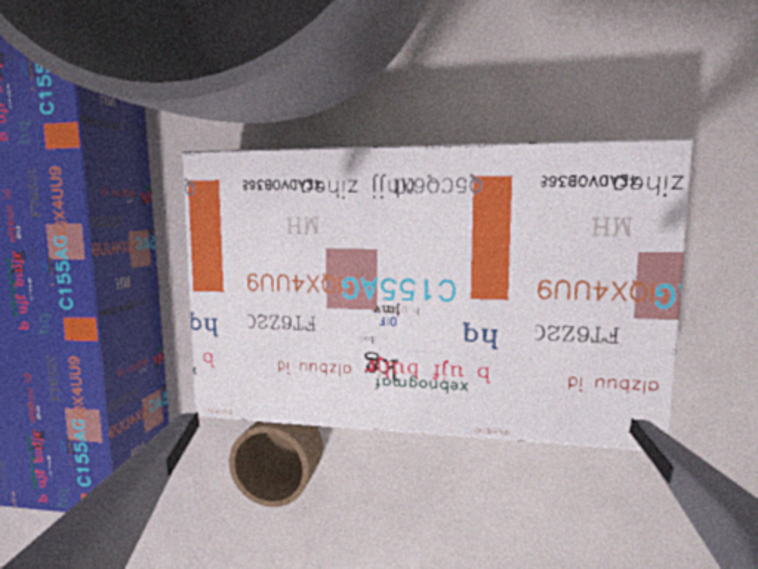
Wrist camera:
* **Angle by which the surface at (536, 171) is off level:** 0°
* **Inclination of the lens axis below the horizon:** 77°
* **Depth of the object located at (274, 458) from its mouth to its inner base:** 2.3 centimeters
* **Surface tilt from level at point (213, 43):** 0°
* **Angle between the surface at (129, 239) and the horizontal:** 90°
